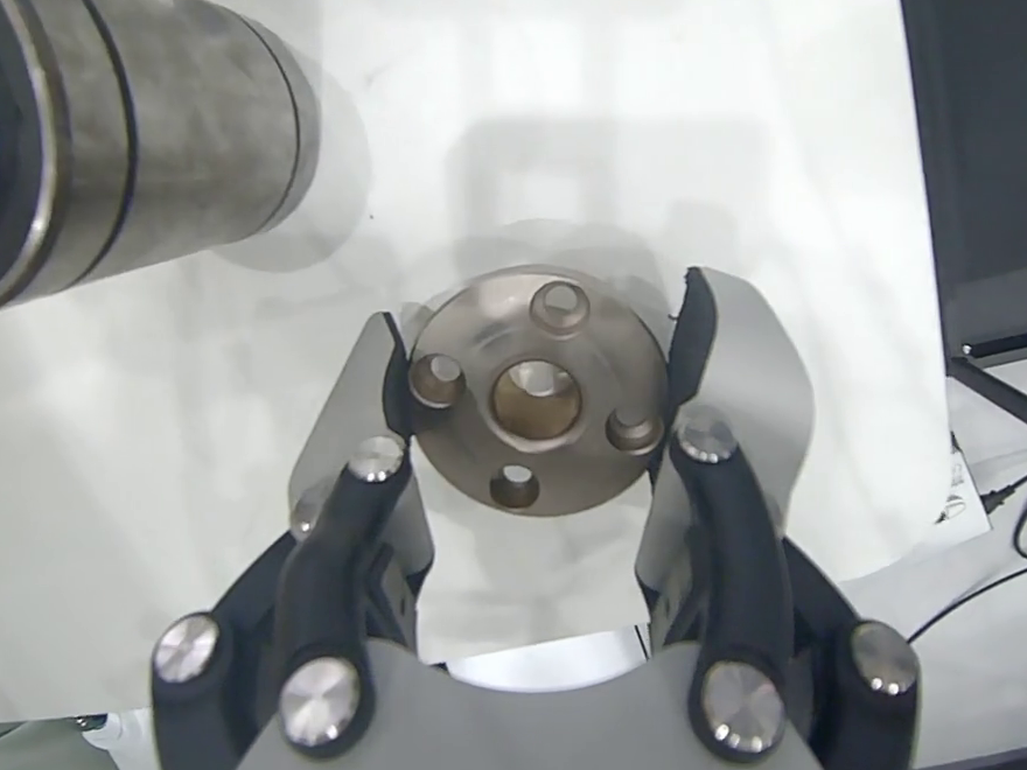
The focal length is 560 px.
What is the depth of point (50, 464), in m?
0.16
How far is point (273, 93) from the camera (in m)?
0.11
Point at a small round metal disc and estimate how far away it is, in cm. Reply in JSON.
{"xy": [526, 449], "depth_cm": 11.5}
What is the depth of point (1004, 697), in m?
0.84
